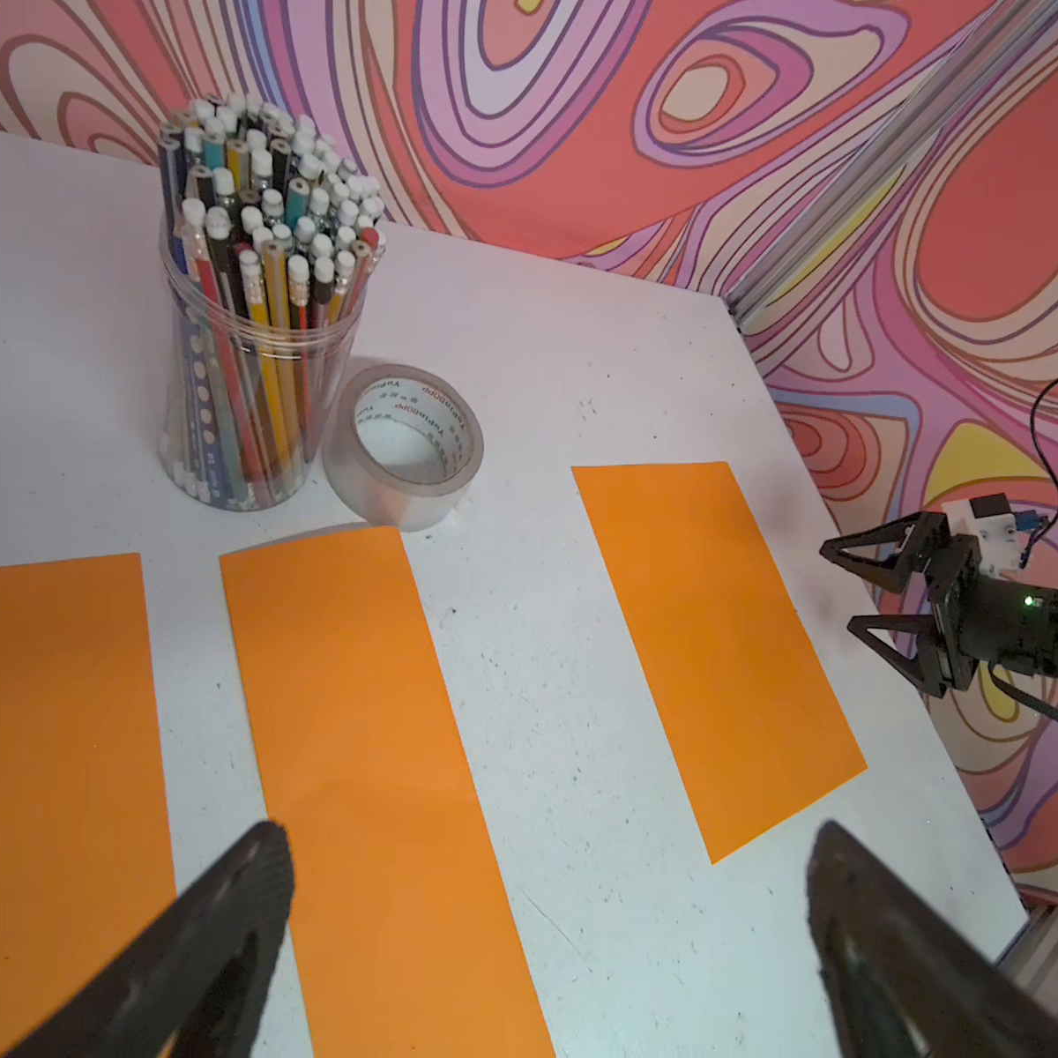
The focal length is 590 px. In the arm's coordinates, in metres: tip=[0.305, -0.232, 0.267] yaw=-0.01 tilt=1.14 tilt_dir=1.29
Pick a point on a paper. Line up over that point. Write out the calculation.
Paper: pixel (410, 957)
Where the gripper would land: (266, 914)
Gap right in the image ≈ 0.071 m
Gap up in the image ≈ -0.016 m
Image right, in the arm's axes = (cos(yaw), sin(yaw)) = (cos(-0.01), sin(-0.01)) = (1.000, -0.010)
Image up, in the arm's axes = (-sin(yaw), cos(yaw)) = (0.010, 1.000)
Move = gap right × image right + gap up × image up = 0.071 × (1.000, -0.010) + (-0.016) × (0.010, 1.000) = (0.071, -0.017) m
Goal = tip + move = (0.305, -0.232) + (0.071, -0.017) = (0.376, -0.249) m
Length of the move = √(0.071² + (-0.017)²) = 0.073 m
Lined up before the move (within 0.02 m)? 0.073 ≥ 0.02, so no
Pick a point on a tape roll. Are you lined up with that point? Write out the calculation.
Tape roll: pixel (405, 446)
Where the gripper would land: (266, 914)
Gap right in the image ≈ 0.027 m
Gap up in the image ≈ 0.270 m
Image right, in the arm's axes = (cos(yaw), sin(yaw)) = (cos(-0.01), sin(-0.01)) = (1.000, -0.010)
Image up, in the arm's axes = (-sin(yaw), cos(yaw)) = (0.010, 1.000)
Move = gap right × image right + gap up × image up = 0.027 × (1.000, -0.010) + 0.270 × (0.010, 1.000) = (0.030, 0.270) m
Goal = tip + move = (0.305, -0.232) + (0.030, 0.270) = (0.335, 0.038) m
Length of the move = √(0.030² + 0.270²) = 0.272 m
Lined up (within 0.02 m)? 0.272 ≥ 0.02, so no
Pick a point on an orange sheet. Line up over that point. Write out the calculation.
Orange sheet: pixel (745, 699)
Where the gripper would land: (266, 914)
Gap right in the image ≈ 0.332 m
Gap up in the image ≈ 0.145 m
Image right, in the arm's axes = (cos(yaw), sin(yaw)) = (cos(-0.01), sin(-0.01)) = (1.000, -0.010)
Image up, in the arm's axes = (-sin(yaw), cos(yaw)) = (0.010, 1.000)
Move = gap right × image right + gap up × image up = 0.332 × (1.000, -0.010) + 0.145 × (0.010, 1.000) = (0.333, 0.142) m
Goal = tip + move = (0.305, -0.232) + (0.333, 0.142) = (0.638, -0.090) m
Length of the move = √(0.333² + 0.142²) = 0.362 m
Lined up before the move (within 0.02 m)? 0.362 ≥ 0.02, so no
